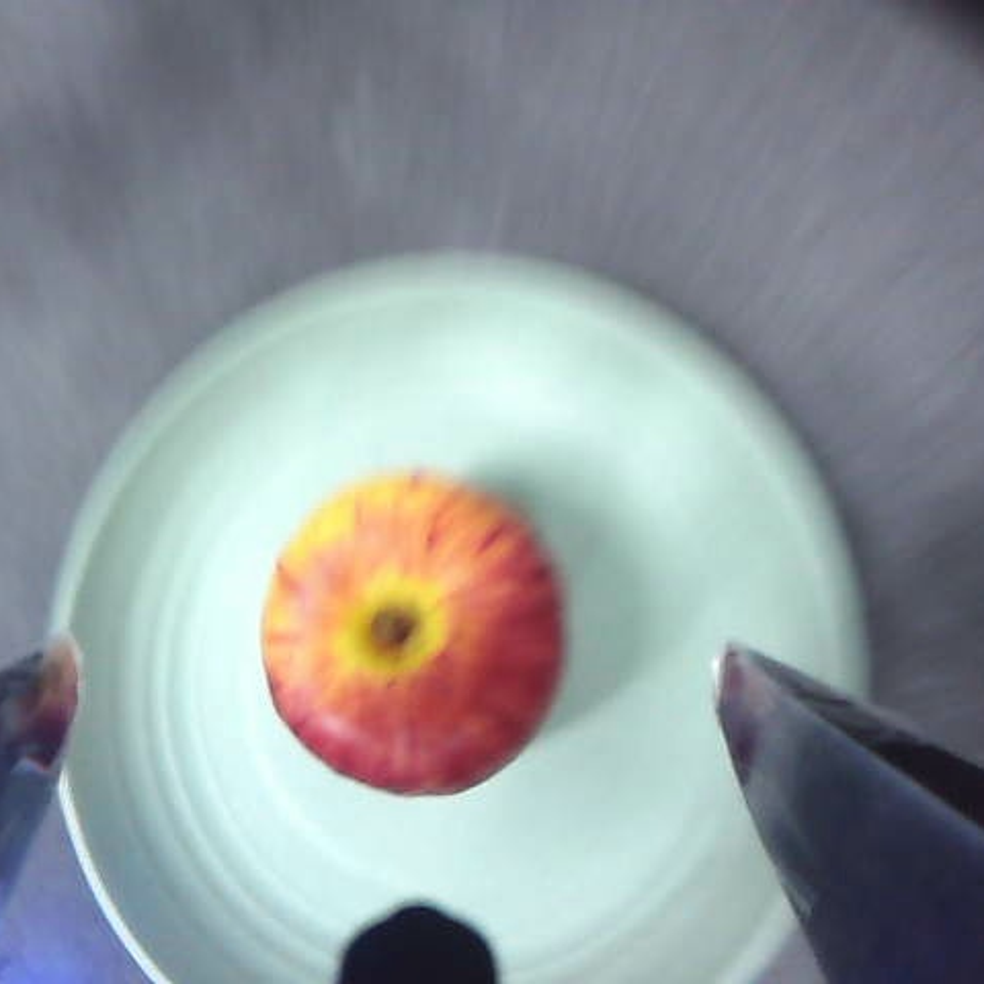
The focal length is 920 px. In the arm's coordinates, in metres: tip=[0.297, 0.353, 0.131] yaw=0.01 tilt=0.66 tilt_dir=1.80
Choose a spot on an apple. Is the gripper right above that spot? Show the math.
Apple: at (413, 605)
Where the gripper would land: (439, 687)
Gap right in the picture ~ -0.006 m
Gap up in the picture ~ 0.015 m
Picture right, in the arm's axes = (cos(yaw), sin(yaw)) = (cos(0.01), sin(0.01)) = (1.000, 0.010)
Picture up, in the arm's axes = (-sin(yaw), cos(yaw)) = (-0.010, 1.000)
Move = gap right * picture right + gap up * picture up = -0.006 * (1.000, 0.010) + 0.015 * (-0.010, 1.000) = (-0.006, 0.015) m
Target = tip + move = (0.297, 0.353) + (-0.006, 0.015) = (0.291, 0.368) m
Length of the move = sqrt((-0.006)**2 + 0.015**2) = 0.016 m
Lined up (within 0.02 m)? 0.016 < 0.02, so yes
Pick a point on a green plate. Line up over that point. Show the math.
Green plate: at (603, 859)
Where the gripper would land: (439, 687)
Gap right in the picture ~ 0.032 m
Gap up in the picture ~ -0.037 m
Picture right, in the arm's axes = (cos(yaw), sin(yaw)) = (cos(0.01), sin(0.01)) = (1.000, 0.010)
Picture up, in the arm's axes = (-sin(yaw), cos(yaw)) = (-0.010, 1.000)
Move = gap right * picture right + gap up * picture up = 0.032 * (1.000, 0.010) + (-0.037) * (-0.010, 1.000) = (0.032, -0.037) m
Target = tip + move = (0.297, 0.353) + (0.032, -0.037) = (0.329, 0.316) m
Length of the move = sqrt(0.032**2 + (-0.037)**2) = 0.049 m
Lined up to begin with (within 0.02 m)? 0.049 >= 0.02, so no
